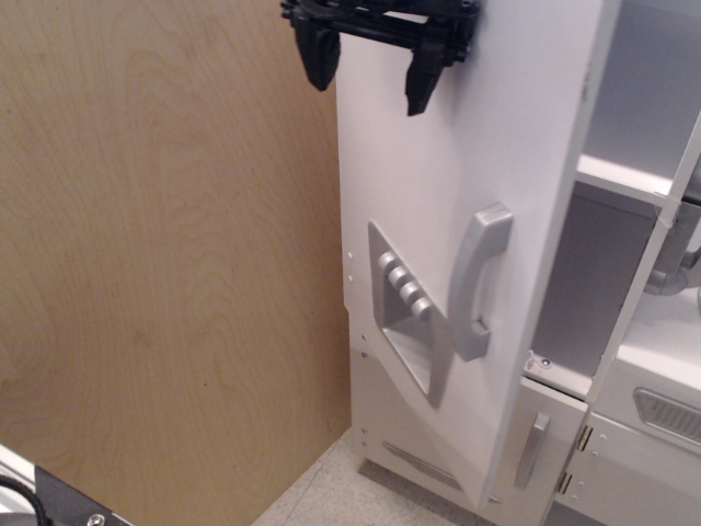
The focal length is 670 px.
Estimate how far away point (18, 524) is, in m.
0.260
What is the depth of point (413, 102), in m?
0.361
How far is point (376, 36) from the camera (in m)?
0.345
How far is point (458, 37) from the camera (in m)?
0.329
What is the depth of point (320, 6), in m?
0.349
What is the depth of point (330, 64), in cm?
38.0
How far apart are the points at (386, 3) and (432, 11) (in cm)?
2.2
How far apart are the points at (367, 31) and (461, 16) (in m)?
0.053
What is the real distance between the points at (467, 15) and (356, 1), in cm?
5.4
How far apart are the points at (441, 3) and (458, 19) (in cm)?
1.2
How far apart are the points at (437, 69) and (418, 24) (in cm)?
2.6
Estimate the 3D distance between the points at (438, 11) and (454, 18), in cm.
0.8
